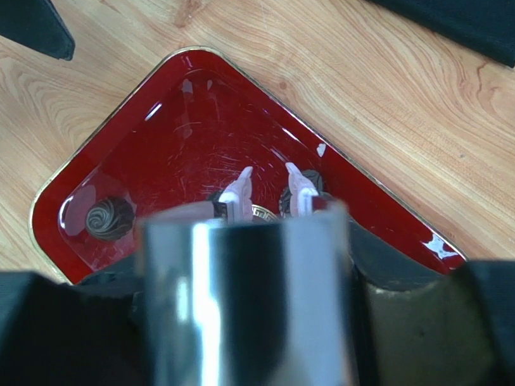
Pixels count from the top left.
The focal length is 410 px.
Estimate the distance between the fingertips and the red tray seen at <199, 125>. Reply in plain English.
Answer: The straight-line distance between the gripper tips and the red tray seen at <199, 125> is 138 mm.
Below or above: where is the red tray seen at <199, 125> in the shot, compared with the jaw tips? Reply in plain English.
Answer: In the shot, the red tray seen at <199, 125> is above the jaw tips.
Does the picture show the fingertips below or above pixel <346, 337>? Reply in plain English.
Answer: In the picture, the fingertips are above pixel <346, 337>.
